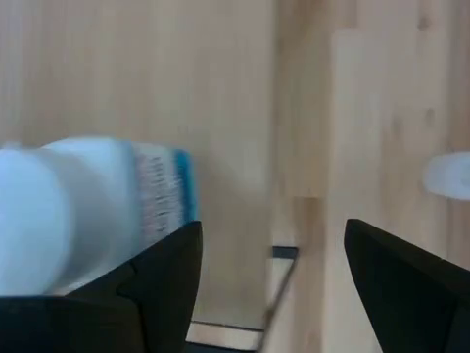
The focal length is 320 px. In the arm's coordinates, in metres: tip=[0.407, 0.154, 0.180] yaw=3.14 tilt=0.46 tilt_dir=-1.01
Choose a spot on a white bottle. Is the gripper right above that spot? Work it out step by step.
White bottle: pixel (66, 205)
Going straight down, the gripper lands at: (308, 207)
Gap right in the image ≈ -0.045 m
Gap up in the image ≈ 0.012 m
Image right, in the arm's axes = (cos(yaw), sin(yaw)) = (cos(3.14), sin(3.14)) = (-1.000, 0.002)
Image up, in the arm's axes = (-sin(yaw), cos(yaw)) = (-0.002, -1.000)
Move = gap right × image right + gap up × image up = -0.045 × (-1.000, 0.002) + 0.012 × (-0.002, -1.000) = (0.045, -0.012) m
New position = tip + move = (0.407, 0.154) + (0.045, -0.012) = (0.452, 0.142) m
Distance to move = √(0.045² + (-0.012)²) = 0.047 m
Lined up (within 0.02 m)? 0.047 ≥ 0.02, so no
